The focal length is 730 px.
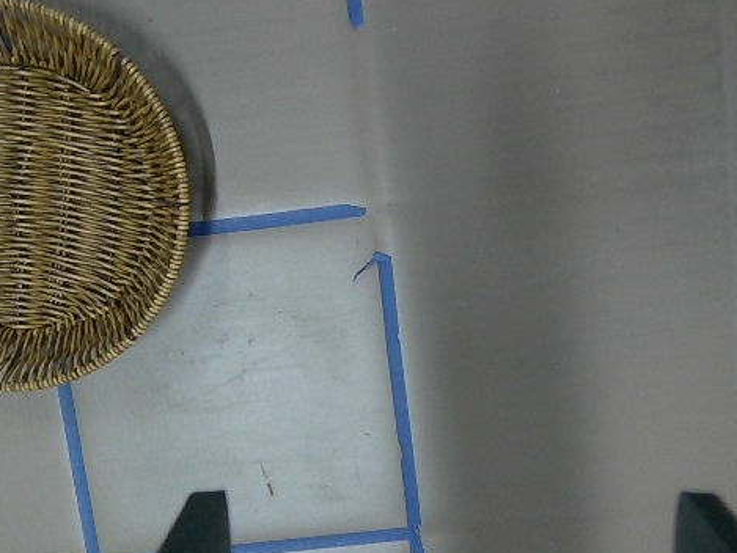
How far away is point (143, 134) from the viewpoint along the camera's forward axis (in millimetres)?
476

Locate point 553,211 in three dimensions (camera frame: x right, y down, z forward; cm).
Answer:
(12.6, -4.4, 49.0)

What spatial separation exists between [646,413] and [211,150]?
351 mm

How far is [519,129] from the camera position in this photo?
1.588 ft

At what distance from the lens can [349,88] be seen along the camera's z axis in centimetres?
48.3

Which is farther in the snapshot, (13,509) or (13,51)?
(13,509)

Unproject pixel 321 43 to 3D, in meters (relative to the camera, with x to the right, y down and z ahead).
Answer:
(-0.031, -0.154, 0.480)

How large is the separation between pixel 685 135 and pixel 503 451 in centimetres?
24.9

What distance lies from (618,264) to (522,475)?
16.2cm

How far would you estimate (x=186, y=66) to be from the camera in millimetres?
484

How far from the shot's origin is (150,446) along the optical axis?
51.8 cm

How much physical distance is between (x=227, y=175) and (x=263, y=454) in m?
0.197

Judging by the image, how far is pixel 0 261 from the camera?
1.635 ft

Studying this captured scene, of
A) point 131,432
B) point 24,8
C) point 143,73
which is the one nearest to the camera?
point 24,8

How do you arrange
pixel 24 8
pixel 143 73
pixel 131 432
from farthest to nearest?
pixel 131 432 → pixel 143 73 → pixel 24 8

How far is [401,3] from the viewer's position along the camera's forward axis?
1.562 ft

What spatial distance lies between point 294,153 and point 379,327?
0.132m

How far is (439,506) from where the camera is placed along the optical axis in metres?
0.518

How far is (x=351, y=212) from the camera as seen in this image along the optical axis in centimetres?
49.3

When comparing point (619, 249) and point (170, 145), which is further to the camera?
point (619, 249)

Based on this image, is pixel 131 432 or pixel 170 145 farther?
pixel 131 432

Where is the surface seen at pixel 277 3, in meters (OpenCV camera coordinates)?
(-0.060, -0.179, 0.478)

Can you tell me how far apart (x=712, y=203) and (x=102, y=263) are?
415mm
